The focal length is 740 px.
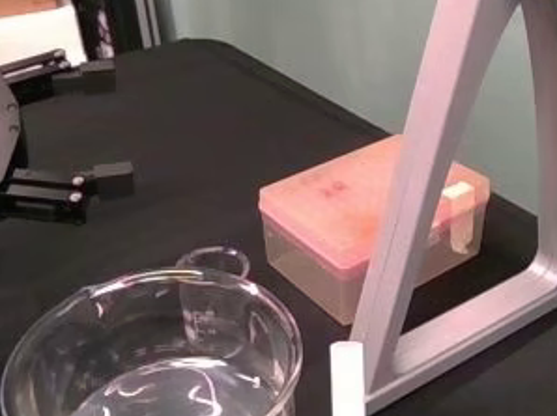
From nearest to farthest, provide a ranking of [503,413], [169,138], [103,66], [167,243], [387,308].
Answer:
[387,308] < [503,413] < [103,66] < [167,243] < [169,138]

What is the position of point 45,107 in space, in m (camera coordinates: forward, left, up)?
(0.694, 0.217, 0.094)

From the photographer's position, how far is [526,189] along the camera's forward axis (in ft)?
2.91

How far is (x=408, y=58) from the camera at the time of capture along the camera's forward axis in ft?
3.23

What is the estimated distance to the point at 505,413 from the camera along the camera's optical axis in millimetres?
356

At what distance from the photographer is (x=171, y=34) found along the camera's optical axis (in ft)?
5.57

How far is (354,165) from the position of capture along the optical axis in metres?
0.46

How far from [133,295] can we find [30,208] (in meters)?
0.10

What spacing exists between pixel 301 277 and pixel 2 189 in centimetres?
17.4

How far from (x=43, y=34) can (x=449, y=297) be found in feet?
4.61

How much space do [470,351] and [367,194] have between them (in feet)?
0.35

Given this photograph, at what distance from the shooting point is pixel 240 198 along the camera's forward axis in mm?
537

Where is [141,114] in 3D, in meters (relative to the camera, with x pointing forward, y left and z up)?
(0.665, 0.123, 0.084)

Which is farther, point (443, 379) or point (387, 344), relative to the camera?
point (443, 379)

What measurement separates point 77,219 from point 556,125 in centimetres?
23.4

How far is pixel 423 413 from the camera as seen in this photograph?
0.36 metres

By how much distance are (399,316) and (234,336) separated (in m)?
0.09

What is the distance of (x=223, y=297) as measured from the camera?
27.2 centimetres

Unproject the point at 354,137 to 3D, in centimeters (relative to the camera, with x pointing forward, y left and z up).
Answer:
(60.5, -6.2, 5.8)

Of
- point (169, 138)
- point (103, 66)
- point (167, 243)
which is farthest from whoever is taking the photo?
point (169, 138)

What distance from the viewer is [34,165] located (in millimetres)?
600

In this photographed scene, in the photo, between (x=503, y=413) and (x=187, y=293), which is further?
(x=503, y=413)
